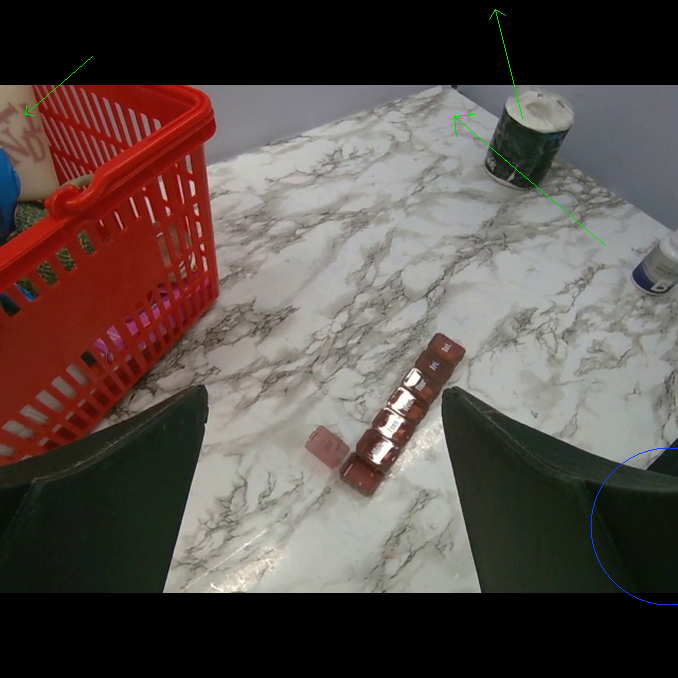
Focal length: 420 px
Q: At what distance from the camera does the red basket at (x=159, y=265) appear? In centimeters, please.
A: 37.9
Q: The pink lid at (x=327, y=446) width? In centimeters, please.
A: 4.0
